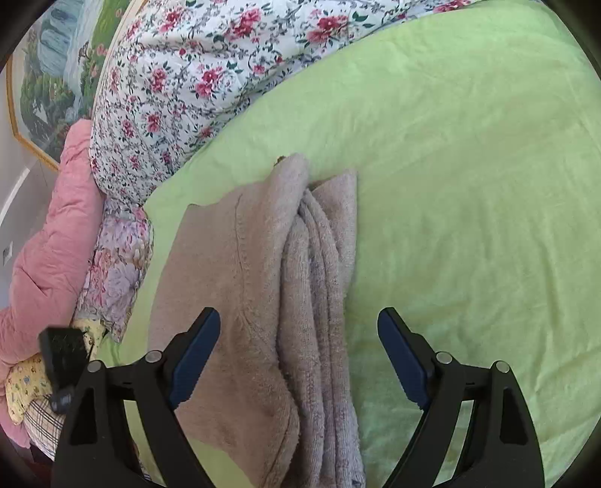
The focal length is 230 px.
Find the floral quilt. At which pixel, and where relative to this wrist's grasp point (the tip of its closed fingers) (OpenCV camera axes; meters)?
(180, 83), offset (-0.181, -0.289, 0.126)

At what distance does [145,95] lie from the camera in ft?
0.907

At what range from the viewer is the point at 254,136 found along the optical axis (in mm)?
310

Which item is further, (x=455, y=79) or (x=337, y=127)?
(x=337, y=127)

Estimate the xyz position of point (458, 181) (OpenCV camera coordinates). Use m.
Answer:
(0.106, -0.044, 0.121)

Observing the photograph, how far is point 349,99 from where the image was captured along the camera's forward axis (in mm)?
220

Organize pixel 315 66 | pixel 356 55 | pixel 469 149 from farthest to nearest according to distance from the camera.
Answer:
1. pixel 315 66
2. pixel 356 55
3. pixel 469 149

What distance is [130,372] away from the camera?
0.059 metres

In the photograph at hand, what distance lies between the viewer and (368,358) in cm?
12.2

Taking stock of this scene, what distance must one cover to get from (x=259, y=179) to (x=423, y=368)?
0.973 feet

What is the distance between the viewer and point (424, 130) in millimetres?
154

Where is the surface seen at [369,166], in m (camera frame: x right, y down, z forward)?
(0.062, -0.071, 0.187)

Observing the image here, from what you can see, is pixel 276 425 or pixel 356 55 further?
pixel 356 55

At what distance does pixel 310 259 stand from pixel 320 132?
17.6 centimetres

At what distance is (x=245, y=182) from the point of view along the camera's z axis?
12.85 inches

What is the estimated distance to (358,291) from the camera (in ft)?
0.491

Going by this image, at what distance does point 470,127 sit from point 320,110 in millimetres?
178

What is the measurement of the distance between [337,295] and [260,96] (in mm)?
303
